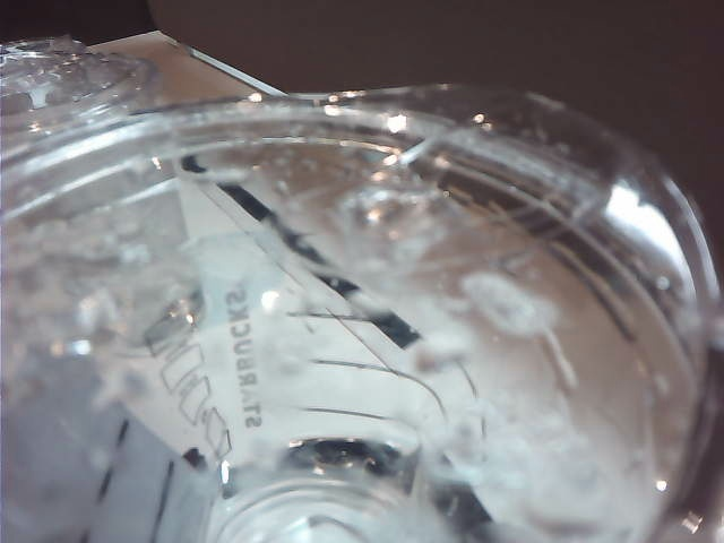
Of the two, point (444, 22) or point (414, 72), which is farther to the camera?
point (414, 72)

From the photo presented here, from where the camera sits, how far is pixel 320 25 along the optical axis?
459 millimetres

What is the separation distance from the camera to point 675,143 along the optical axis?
0.256 m

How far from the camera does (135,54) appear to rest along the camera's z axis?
2.738 ft

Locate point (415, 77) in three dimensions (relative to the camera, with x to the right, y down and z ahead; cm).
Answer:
(3.6, -14.5, 38.9)

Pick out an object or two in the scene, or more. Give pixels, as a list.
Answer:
- cup [339, 339]

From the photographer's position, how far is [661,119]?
257 millimetres

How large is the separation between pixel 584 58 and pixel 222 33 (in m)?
0.499

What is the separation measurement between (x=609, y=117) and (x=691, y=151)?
46mm

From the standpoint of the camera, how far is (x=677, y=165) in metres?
0.261

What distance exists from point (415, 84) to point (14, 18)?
0.865m

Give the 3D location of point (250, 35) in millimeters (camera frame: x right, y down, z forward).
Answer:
(-132, -263, 579)

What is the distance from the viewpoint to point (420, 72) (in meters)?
0.382

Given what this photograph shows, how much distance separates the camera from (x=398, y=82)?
40.7 cm

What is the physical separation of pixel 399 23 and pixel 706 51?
0.697 ft

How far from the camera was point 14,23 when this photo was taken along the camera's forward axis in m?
0.885
